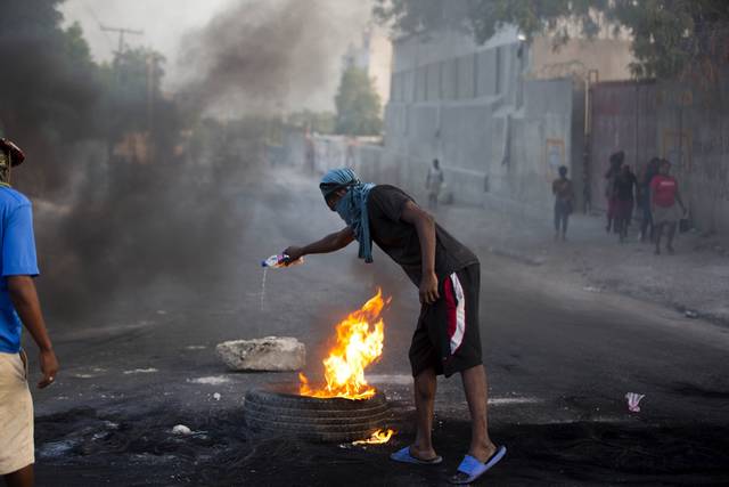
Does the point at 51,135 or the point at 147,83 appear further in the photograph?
the point at 147,83

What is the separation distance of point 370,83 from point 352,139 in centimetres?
787

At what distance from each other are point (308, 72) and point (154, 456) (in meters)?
18.8

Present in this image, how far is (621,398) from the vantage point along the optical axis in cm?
673

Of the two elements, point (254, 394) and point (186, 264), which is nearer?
point (254, 394)

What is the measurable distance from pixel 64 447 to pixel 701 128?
14149 mm

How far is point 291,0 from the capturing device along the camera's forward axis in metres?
21.0

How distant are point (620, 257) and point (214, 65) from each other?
9759mm

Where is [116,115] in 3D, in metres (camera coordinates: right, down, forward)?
(-5.57, -2.87, 22.56)

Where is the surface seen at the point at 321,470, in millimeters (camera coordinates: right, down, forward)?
(-210, 1117, 4949)

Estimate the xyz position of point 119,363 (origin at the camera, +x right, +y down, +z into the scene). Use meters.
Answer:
(-2.03, 0.99, 8.30)

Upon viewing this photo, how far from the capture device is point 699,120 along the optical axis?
17156 millimetres

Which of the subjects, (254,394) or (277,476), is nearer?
(277,476)

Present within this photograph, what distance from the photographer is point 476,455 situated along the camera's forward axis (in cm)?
486

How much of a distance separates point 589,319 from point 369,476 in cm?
655

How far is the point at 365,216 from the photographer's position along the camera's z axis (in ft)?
16.7

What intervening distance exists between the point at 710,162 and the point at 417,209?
43.2ft

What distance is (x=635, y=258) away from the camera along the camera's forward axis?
52.2 ft

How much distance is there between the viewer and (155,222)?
17.3 m

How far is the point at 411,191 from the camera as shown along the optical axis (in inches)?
1437

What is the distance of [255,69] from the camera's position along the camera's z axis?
859 inches

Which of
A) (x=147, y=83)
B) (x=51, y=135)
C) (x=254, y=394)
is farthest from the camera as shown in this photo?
(x=147, y=83)

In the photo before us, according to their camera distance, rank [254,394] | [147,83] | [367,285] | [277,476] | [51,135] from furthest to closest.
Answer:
[147,83] → [51,135] → [367,285] → [254,394] → [277,476]
